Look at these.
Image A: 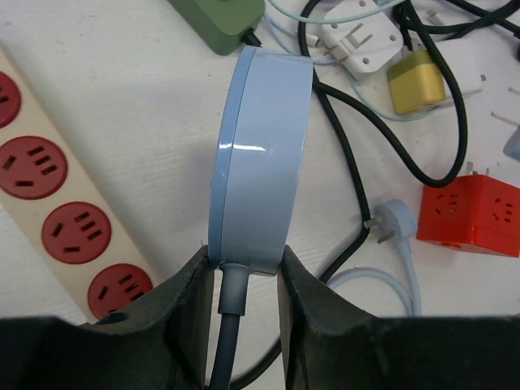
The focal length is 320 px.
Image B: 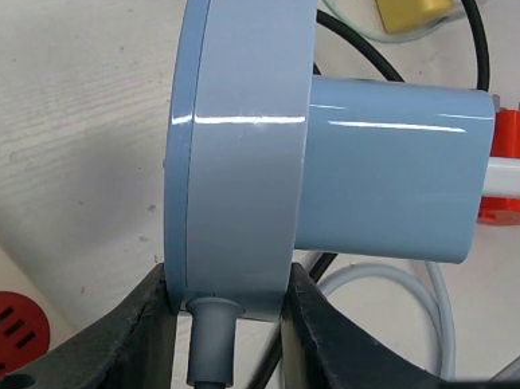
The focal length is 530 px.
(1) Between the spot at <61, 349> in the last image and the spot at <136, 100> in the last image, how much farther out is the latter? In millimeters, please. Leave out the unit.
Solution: 170
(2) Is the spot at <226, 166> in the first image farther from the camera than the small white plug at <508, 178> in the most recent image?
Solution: no
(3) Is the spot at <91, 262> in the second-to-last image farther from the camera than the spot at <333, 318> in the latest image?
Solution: yes
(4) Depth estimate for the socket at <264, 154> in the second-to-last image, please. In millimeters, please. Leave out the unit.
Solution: 99
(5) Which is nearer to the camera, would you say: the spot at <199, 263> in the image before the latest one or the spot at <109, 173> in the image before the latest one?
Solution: spot at <199, 263> in the image before the latest one
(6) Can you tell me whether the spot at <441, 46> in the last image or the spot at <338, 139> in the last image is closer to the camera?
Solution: spot at <338, 139> in the last image
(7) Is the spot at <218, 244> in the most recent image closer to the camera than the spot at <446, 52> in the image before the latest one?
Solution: yes
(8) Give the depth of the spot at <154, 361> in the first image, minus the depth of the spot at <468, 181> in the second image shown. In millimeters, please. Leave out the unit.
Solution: -54
